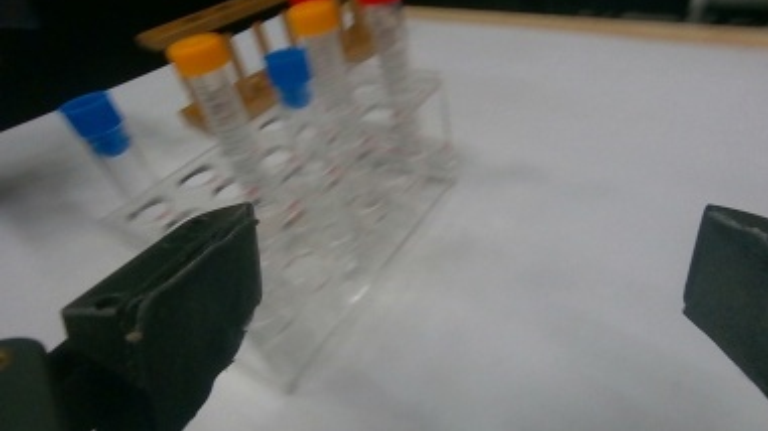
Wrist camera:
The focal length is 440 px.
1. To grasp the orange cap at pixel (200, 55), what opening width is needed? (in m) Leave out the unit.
0.02
